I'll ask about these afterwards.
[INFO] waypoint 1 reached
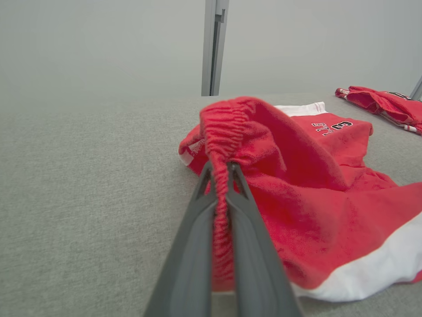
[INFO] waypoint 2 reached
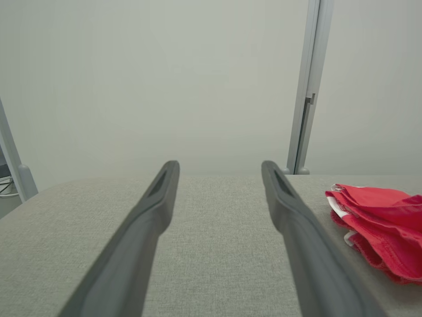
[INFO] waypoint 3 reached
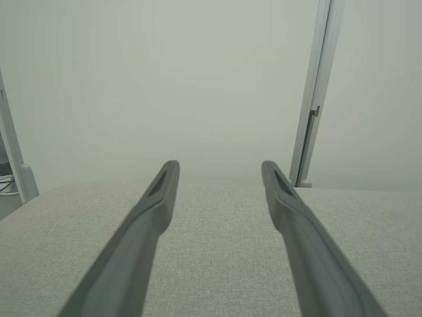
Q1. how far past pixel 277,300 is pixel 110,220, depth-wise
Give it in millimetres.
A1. Approximately 134 millimetres

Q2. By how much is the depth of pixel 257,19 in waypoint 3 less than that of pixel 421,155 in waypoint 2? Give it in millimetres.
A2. 124 millimetres

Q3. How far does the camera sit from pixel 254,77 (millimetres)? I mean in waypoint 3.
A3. Approximately 655 millimetres

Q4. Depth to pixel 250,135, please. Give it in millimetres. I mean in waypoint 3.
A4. Approximately 729 millimetres

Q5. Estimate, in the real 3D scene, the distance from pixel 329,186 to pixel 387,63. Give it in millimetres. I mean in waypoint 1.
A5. Approximately 1066 millimetres

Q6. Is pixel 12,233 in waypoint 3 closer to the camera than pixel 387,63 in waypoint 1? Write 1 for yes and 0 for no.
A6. 1

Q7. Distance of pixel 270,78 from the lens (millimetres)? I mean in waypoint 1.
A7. Approximately 779 millimetres

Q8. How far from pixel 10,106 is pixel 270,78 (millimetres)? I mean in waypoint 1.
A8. Approximately 824 millimetres

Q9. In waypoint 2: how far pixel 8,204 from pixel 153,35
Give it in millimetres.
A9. Approximately 1125 millimetres

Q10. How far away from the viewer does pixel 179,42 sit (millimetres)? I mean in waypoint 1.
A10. Approximately 632 millimetres

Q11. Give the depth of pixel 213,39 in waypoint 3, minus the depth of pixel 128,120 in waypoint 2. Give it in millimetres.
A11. -131 millimetres

